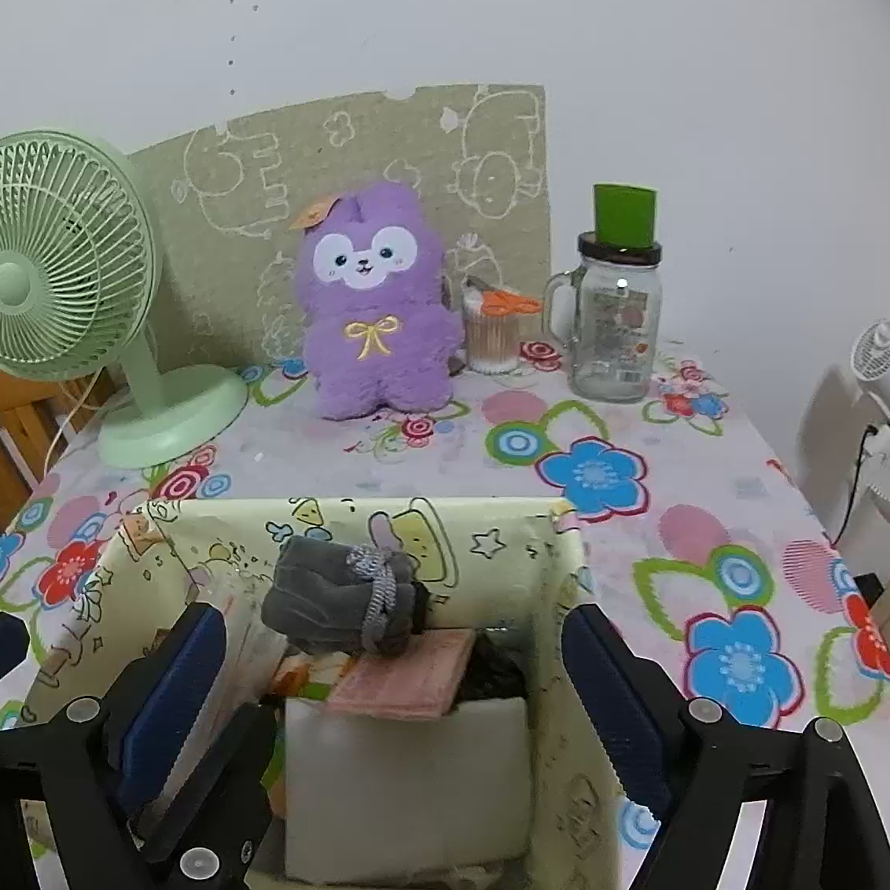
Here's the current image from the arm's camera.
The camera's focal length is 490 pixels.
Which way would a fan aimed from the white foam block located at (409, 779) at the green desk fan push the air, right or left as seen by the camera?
Left.
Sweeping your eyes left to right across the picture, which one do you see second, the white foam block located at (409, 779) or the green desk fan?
The white foam block.
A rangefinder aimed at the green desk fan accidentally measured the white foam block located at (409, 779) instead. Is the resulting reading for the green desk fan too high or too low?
Too low.
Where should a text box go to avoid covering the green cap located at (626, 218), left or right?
Left.
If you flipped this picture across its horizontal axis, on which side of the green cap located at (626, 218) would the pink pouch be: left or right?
Left.
